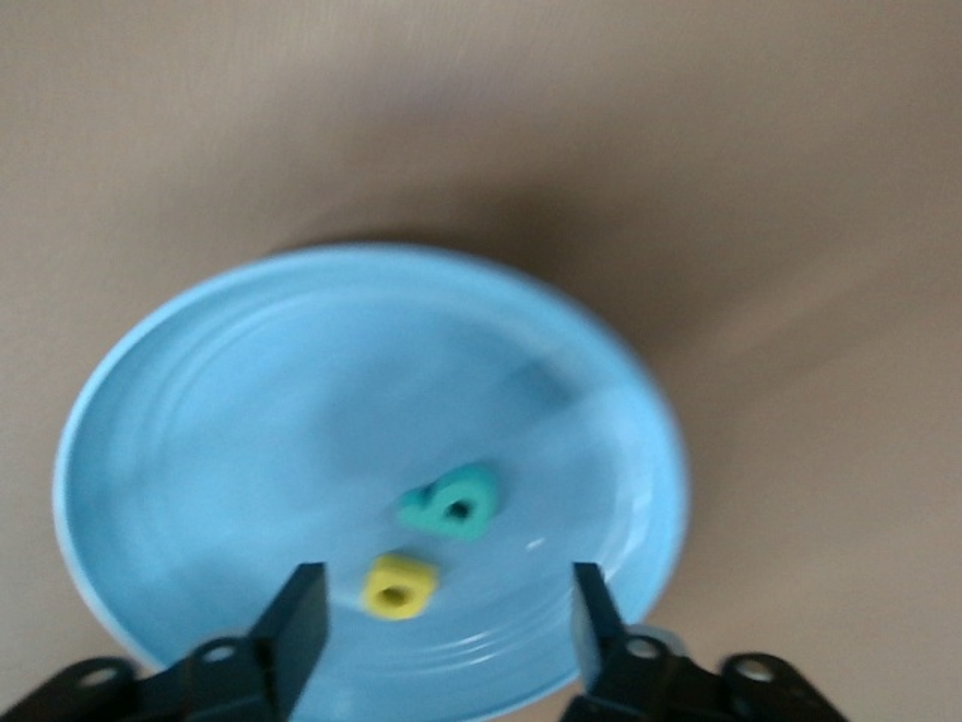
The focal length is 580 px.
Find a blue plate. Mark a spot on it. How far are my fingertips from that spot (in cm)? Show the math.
Where the fingertips would meet: at (449, 587), depth ≈ 16.4 cm
Blue plate: at (226, 453), depth ≈ 18.8 cm
Forward = object depth - fingertip depth = 18.8 - 16.4 = 2.4 cm
Right of the fingertips ≈ -7.4 cm
Down from the fingertips ≈ -3.4 cm
Distance = sqrt(forward^2 + right^2 + down^2) = sqrt(2.4^2 + (-7.4)^2 + (-3.4)^2) = 8.5 cm
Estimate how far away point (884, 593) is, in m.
0.253
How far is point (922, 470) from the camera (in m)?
0.225
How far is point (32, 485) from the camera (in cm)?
19.5
